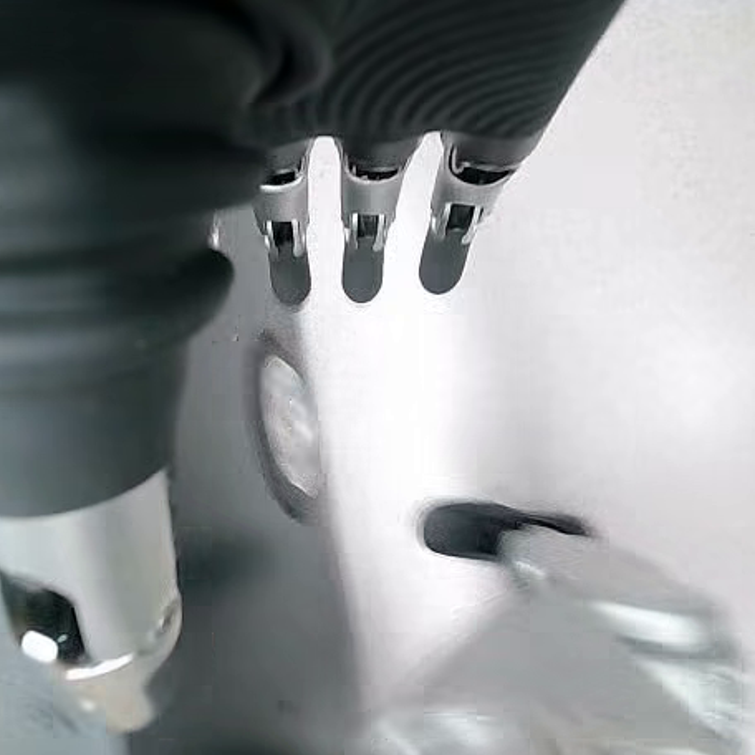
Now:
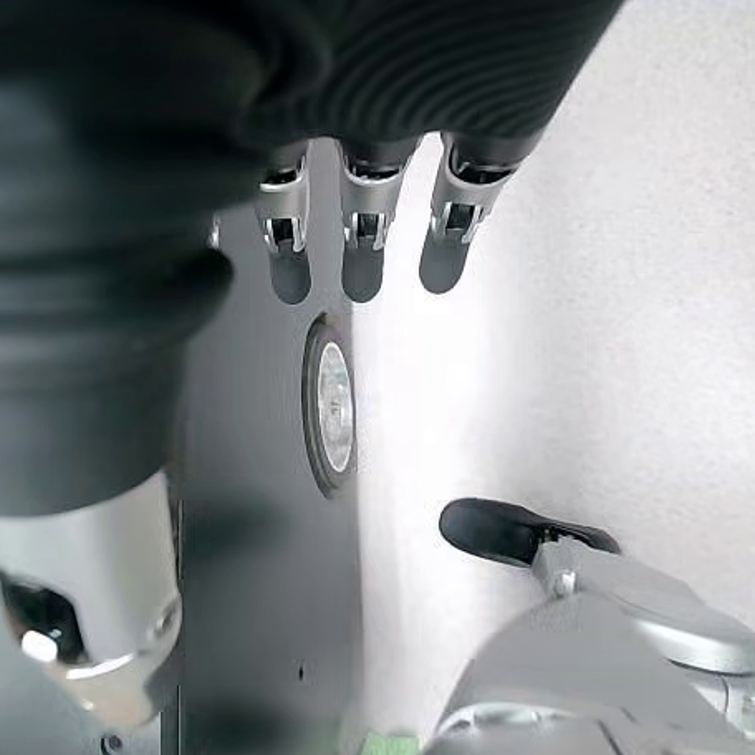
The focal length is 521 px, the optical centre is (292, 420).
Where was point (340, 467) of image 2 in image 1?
[306, 488]
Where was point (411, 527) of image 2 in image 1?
[391, 538]
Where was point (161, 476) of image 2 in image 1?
on the gripper
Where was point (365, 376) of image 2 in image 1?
[325, 396]
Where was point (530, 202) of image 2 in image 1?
hidden
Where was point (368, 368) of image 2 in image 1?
[327, 388]
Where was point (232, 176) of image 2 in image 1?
on the gripper
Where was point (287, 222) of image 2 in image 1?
on the gripper
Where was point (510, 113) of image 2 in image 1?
on the gripper
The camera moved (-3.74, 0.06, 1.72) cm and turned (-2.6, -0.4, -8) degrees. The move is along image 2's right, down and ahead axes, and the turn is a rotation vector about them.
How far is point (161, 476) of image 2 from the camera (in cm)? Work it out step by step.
Match in image 1: it moves with the camera, so can't triangulate
Depth ≈ 8.2 cm
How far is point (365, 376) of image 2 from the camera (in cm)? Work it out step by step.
Match in image 1: (325, 396)
Lens distortion: small
Corrected for the turn = (325, 396) rotated by (2.6, 0.4, 8) degrees = (333, 377)
Parallax in x = 333 - 365 = -32 px
Pixels from centre = 333 - 292 = 41 px
Depth = (focal length × move right - pixels from centre × move ahead) / parallax = (521 × (-3.74) - 41 × 1.72) / (-32) = (-1948.54 - 70.52) / (-32) = -2019.06 / (-32) = 63.1 cm
